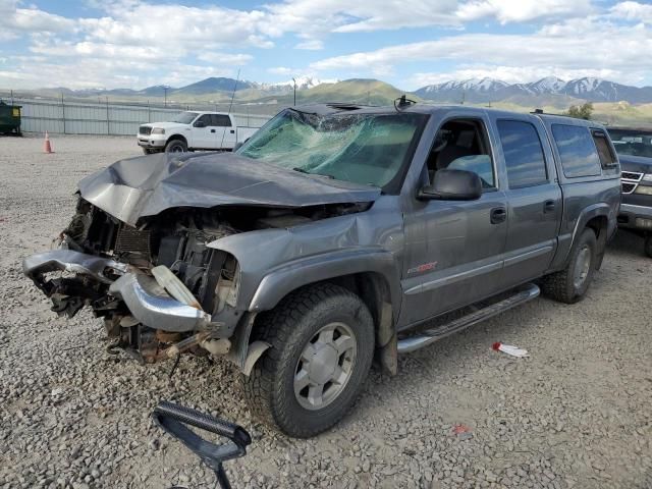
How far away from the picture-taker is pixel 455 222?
3.58 m

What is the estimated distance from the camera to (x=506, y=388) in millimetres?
3721

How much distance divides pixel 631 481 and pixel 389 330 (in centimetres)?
150

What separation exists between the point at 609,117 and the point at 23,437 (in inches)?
1552

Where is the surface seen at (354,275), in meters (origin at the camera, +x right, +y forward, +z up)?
(0.17, 3.21, -0.19)

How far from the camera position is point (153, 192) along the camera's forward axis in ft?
9.68

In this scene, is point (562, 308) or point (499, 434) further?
point (562, 308)

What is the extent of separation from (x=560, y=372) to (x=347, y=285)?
77.5 inches

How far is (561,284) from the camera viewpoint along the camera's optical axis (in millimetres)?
5367

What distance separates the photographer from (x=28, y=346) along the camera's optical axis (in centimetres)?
380

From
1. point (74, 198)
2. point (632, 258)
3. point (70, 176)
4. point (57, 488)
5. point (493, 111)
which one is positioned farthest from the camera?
point (70, 176)

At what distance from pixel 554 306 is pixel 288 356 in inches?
149

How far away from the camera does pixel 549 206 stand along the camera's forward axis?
4570mm

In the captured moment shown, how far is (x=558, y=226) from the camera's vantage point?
483cm

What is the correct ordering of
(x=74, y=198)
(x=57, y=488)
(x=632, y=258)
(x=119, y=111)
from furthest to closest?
(x=119, y=111), (x=74, y=198), (x=632, y=258), (x=57, y=488)

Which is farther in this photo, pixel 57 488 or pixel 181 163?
pixel 181 163

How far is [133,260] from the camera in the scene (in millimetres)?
3164

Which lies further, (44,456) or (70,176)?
(70,176)

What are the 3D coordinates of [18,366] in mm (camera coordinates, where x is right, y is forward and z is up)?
(-2055, 3533, -814)

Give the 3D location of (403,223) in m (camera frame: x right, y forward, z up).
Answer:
(0.48, 3.23, 0.13)

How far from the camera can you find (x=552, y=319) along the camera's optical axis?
512cm

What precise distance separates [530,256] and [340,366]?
2237 millimetres

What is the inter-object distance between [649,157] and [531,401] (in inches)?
272
